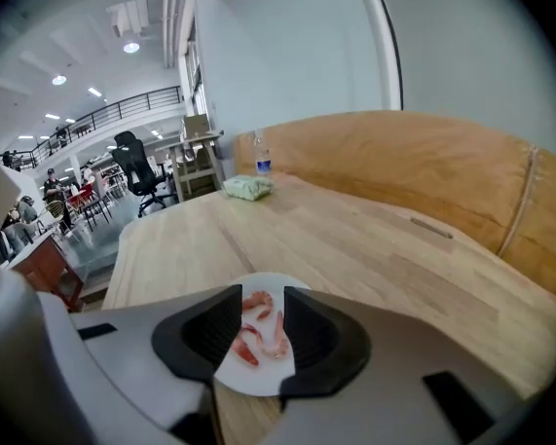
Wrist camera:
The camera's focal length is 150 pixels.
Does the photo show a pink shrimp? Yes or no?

yes

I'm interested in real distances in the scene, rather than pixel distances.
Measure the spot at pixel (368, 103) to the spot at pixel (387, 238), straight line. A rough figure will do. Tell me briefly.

About 42cm apart.

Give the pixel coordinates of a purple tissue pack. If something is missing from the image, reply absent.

absent

